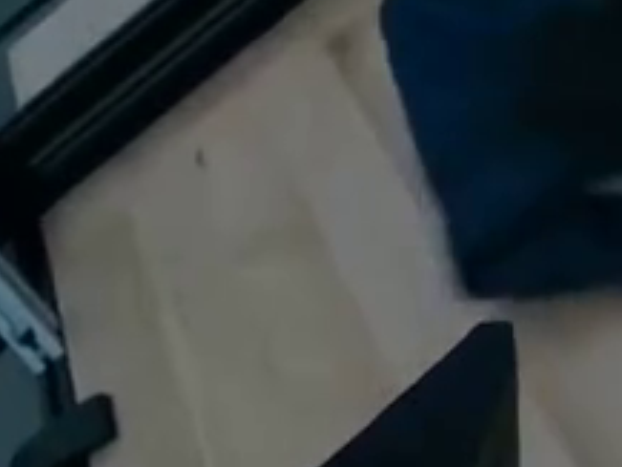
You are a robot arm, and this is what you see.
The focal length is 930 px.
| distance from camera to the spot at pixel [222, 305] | 46.0cm. |
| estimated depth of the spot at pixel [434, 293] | 38.9cm. |
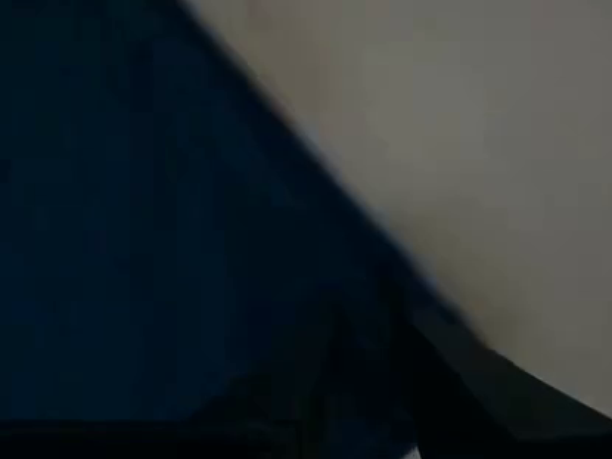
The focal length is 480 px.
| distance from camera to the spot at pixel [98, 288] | 13.2cm. |
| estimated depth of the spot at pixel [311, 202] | 12.2cm. |
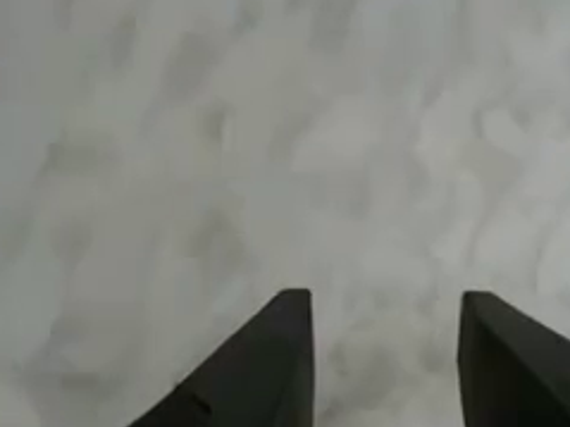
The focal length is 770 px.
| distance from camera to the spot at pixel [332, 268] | 17.4cm. |
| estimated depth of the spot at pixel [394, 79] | 17.3cm. |
